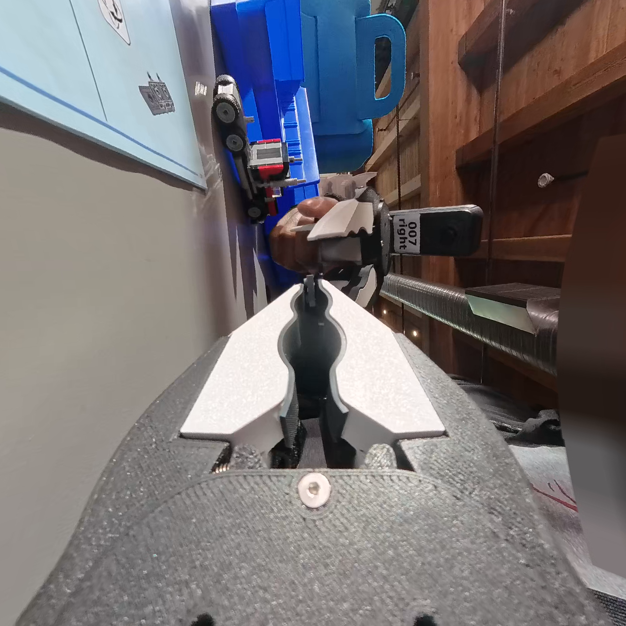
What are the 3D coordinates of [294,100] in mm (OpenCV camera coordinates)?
(-35, -399, 493)

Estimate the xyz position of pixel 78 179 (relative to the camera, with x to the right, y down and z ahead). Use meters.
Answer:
(-0.064, -0.036, 0.072)

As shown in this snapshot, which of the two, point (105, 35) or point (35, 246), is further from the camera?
point (105, 35)

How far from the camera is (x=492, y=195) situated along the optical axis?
101.48 inches

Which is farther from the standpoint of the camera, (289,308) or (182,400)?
(289,308)

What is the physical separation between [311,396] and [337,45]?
70.6cm

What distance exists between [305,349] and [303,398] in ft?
0.63

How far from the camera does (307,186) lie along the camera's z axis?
0.47 metres

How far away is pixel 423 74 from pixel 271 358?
16.113 ft

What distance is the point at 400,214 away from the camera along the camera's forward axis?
273mm

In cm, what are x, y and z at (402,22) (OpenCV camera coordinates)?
(154.7, -504.3, 455.6)

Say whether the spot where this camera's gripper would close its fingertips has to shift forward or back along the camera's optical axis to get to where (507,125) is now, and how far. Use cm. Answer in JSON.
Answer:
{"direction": "forward", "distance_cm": 256.2}

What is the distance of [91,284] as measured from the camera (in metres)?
0.07

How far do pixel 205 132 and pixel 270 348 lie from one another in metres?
0.18

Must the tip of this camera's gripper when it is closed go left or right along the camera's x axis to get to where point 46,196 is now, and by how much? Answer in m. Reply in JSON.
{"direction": "left", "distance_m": 0.063}

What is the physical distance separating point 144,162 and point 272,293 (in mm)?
383

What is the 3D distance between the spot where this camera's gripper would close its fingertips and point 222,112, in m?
0.18

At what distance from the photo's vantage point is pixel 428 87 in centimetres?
343.4

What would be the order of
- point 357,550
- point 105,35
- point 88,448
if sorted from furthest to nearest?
1. point 105,35
2. point 88,448
3. point 357,550

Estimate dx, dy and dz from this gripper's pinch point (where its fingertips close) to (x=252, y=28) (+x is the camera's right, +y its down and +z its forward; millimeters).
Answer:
(-57, -248, 92)

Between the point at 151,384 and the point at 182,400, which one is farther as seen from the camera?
the point at 151,384

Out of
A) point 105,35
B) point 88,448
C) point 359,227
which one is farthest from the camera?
point 359,227

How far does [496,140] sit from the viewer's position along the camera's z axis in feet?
8.37

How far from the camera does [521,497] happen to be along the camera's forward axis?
0.05m

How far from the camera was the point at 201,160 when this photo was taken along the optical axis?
0.18 metres

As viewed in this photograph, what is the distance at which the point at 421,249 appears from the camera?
26.9 centimetres

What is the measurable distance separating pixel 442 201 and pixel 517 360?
90.88 inches
